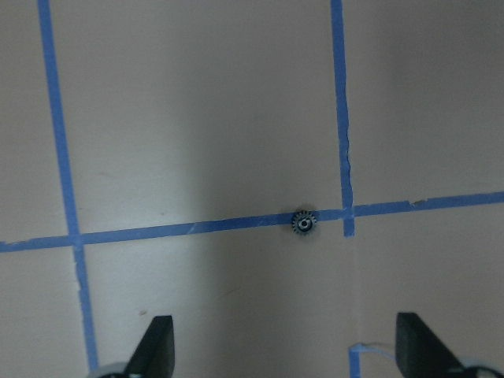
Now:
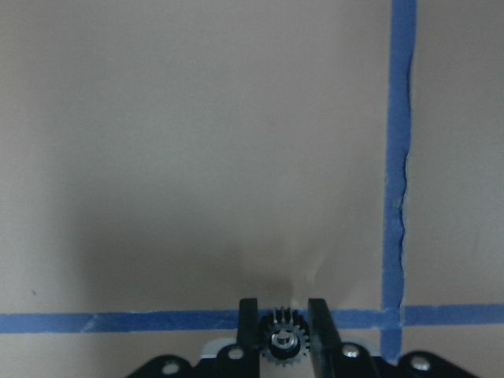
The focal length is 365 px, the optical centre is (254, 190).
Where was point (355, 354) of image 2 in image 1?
on the gripper
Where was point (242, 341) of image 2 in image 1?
on the gripper
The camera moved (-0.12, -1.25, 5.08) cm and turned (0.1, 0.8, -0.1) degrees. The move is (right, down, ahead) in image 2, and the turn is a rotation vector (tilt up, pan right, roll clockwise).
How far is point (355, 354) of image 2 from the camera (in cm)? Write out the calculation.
In image 1: it moves with the camera, so can't triangulate
Depth by eye ≈ 11.1 cm
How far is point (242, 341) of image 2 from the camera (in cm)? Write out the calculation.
In image 1: it moves with the camera, so can't triangulate
Depth by eye ≈ 12.2 cm
